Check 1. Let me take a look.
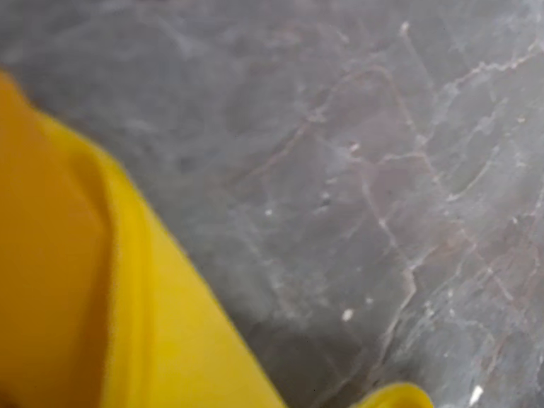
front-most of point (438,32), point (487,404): point (438,32)
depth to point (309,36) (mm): 75
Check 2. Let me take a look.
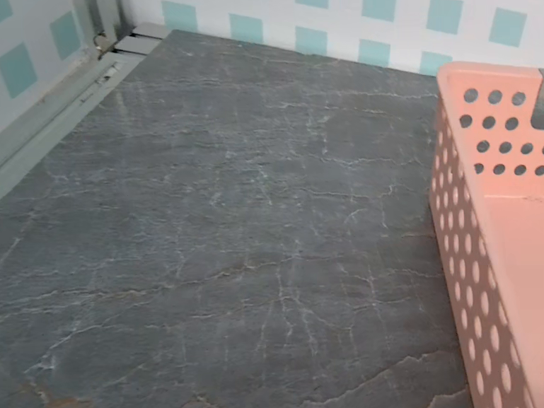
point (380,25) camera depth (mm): 435
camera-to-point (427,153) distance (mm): 323
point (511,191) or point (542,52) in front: point (511,191)
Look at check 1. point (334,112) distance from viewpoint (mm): 79
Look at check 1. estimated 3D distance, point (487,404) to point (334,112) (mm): 81
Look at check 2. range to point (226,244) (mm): 277
